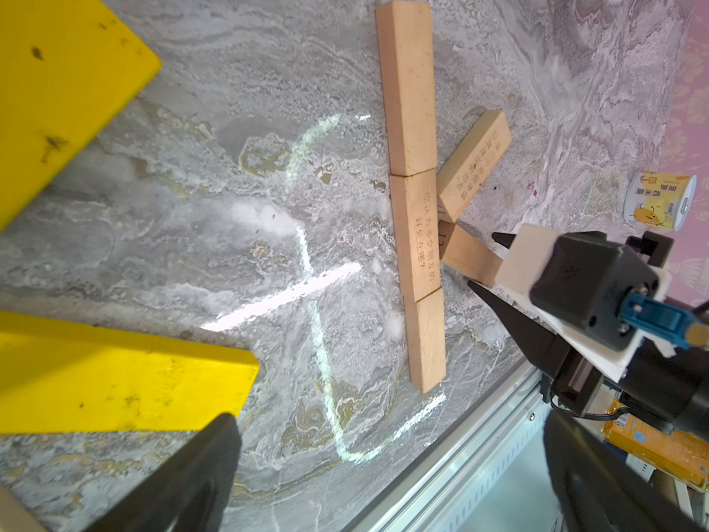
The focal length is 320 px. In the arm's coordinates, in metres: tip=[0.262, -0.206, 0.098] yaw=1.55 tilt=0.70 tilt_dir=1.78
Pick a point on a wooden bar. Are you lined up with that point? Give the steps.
Wooden bar: pixel (478, 152)
Spot straight below the gripper: (283, 309)
Offset right in the image ≈ 0.131 m
Offset up in the image ≈ 0.067 m
Image right, in the arm's axes = (cos(yaw), sin(yaw)) = (cos(1.55), sin(1.55)) = (0.021, 1.000)
Image up, in the arm's axes = (-sin(yaw), cos(yaw)) = (-1.000, 0.021)
Move = offset right × image right + offset up × image up = 0.131 × (0.021, 1.000) + 0.067 × (-1.000, 0.021) = (-0.064, 0.132) m
Goal = tip + move = (0.262, -0.206) + (-0.064, 0.132) = (0.198, -0.074) m
Length of the move = √((-0.064)² + 0.132²) = 0.147 m
Lined up (within 0.02 m)? 0.147 ≥ 0.02, so no
